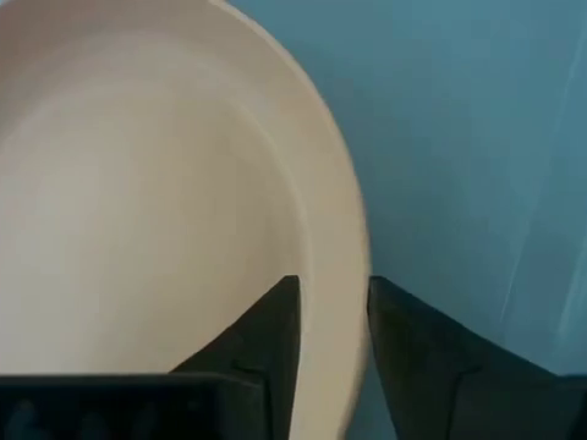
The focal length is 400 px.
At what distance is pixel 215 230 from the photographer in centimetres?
17.4

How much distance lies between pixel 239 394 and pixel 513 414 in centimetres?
3.2

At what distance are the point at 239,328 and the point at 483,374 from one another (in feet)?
0.136

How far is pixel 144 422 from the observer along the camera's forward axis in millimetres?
36

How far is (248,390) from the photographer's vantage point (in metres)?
0.045

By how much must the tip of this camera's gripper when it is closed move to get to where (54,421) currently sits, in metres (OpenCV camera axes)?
(-0.033, -0.002, -0.074)

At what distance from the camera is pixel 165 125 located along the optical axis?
0.606 ft

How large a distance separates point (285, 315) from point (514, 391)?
4.3 centimetres

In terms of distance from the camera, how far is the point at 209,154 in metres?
0.178

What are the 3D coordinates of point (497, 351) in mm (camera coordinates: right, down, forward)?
(33, 22, 64)

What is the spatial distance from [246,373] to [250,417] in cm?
1.2

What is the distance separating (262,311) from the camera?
0.081 metres

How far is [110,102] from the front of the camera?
192 mm

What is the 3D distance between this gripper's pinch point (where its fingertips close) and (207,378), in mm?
76

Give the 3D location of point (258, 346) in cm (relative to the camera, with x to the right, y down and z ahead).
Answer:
(-0.6, 2.1, 6.6)

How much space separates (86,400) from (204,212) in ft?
0.473

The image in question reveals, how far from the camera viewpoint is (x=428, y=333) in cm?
7.1

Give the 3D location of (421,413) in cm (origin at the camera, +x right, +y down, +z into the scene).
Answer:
(2.3, 3.5, 7.0)

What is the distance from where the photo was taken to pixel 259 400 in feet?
0.167
